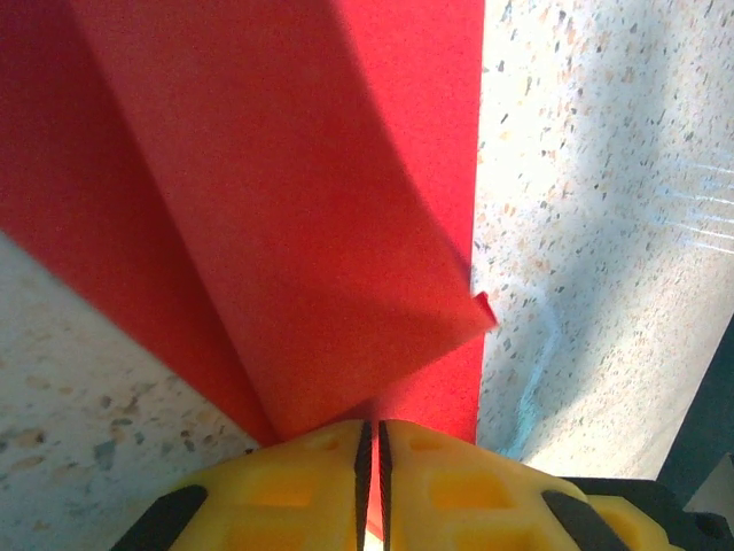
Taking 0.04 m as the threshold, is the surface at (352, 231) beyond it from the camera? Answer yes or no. Yes
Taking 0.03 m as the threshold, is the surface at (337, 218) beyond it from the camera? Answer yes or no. Yes
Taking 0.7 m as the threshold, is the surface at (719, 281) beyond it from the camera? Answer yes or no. No
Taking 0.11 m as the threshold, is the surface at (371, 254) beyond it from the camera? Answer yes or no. No
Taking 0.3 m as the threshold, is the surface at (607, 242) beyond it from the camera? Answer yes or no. No
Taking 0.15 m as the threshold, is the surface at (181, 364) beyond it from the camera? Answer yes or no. No
